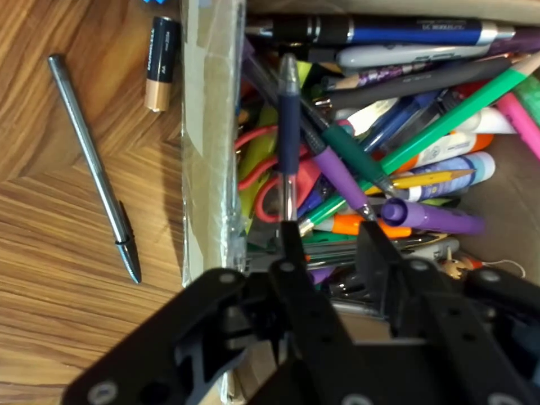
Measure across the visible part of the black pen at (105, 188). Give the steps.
Actual size ≈ 14.8 cm
Endpoints: (55, 54), (141, 281)
Size in the image = √((141 - 55)² + (281 - 54)²) = 243 px
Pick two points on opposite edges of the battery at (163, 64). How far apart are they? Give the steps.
Actual size ≈ 1.5 cm
Endpoints: (147, 63), (174, 66)
Size in the image = √((174 - 147)² + (66 - 63)²) = 27 px
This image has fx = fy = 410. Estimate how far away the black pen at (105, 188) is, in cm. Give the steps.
Depth = focal length × actual size / size in the image = 410 × 14.8 / 243 = 25.0 cm
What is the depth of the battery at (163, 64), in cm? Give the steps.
Depth = focal length × actual size / size in the image = 410 × 1.5 / 27 = 22.8 cm
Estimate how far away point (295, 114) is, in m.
0.190
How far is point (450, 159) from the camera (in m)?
0.278
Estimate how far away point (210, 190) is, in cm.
17.8
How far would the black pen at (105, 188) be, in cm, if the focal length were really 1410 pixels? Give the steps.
Depth = focal length × actual size / size in the image = 1410 × 14.8 / 243 = 85.9 cm
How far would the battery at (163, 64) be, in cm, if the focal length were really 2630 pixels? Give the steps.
Depth = focal length × actual size / size in the image = 2630 × 1.5 / 27 = 146.1 cm
